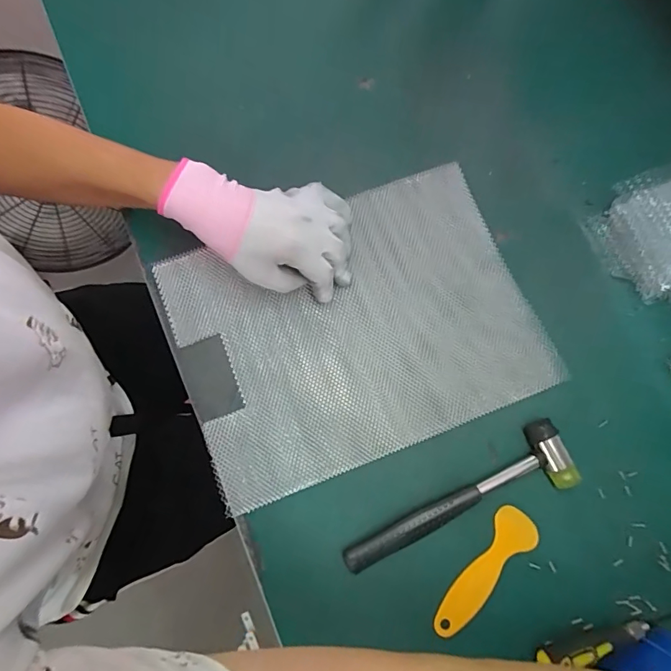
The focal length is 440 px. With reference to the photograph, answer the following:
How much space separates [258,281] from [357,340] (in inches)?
4.27

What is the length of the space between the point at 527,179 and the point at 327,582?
442 millimetres

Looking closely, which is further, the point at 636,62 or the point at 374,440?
the point at 636,62

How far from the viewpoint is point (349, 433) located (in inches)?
15.96

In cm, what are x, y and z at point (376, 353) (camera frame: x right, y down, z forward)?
(3.9, 1.7, 41.8)

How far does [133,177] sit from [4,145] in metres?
0.097

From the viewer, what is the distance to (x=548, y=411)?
41.6 cm

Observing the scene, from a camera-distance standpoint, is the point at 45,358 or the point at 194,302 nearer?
the point at 45,358

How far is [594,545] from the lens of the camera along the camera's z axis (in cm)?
39.6

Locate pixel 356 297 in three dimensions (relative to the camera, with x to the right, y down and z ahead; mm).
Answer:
(21, -37, 428)

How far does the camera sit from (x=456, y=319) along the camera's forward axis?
0.423 meters

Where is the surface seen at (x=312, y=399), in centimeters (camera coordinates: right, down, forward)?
(-2.1, 6.0, 41.1)

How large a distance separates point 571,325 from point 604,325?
3.2 centimetres

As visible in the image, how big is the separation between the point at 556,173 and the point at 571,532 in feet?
1.169

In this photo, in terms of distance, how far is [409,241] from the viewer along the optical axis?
1.437 feet

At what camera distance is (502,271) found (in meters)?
0.435

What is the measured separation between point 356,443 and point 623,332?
28.9 centimetres

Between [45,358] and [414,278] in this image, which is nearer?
[45,358]

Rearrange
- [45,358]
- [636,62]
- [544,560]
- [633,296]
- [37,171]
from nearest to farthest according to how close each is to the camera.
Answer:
[45,358] → [37,171] → [544,560] → [633,296] → [636,62]

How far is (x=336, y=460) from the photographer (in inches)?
15.72

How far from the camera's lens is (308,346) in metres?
0.421

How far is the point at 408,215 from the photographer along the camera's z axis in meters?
0.444

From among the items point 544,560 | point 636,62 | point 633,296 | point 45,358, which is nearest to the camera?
point 45,358
